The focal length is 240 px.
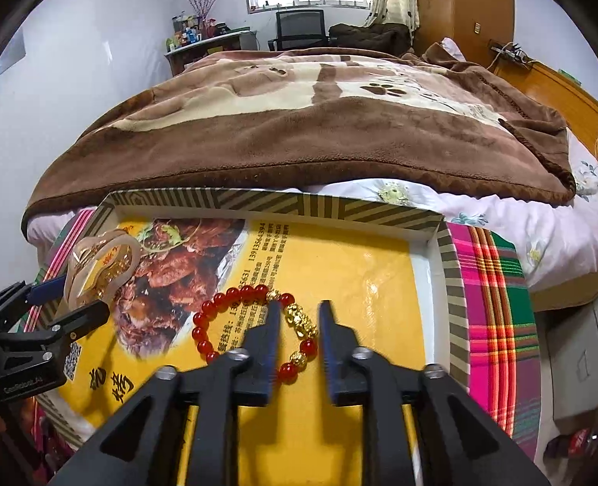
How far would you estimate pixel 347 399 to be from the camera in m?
0.061

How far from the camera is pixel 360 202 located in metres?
0.160

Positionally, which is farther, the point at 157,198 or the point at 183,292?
the point at 157,198

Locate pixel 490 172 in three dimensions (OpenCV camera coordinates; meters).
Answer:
(0.358, -0.135, 0.324)

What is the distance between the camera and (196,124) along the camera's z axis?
1.464 ft

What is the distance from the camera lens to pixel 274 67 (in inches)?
28.55

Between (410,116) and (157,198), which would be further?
(410,116)

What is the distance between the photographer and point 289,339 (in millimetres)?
135

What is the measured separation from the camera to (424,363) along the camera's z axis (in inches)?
4.66

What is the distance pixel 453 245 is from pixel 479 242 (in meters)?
0.078

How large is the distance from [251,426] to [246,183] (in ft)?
0.914

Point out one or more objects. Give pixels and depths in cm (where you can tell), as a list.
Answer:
- brown paw-print blanket (319, 117): 42.0 cm
- red bead bracelet (237, 298)
- black chair (299, 24)

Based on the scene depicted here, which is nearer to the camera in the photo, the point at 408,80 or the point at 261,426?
the point at 261,426

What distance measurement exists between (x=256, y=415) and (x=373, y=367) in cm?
8.5

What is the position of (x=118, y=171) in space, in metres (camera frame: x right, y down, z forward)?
(-0.352, -0.142, 0.351)

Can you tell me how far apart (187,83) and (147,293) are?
0.771 metres

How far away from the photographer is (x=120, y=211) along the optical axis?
0.218 m

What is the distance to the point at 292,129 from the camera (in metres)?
0.393
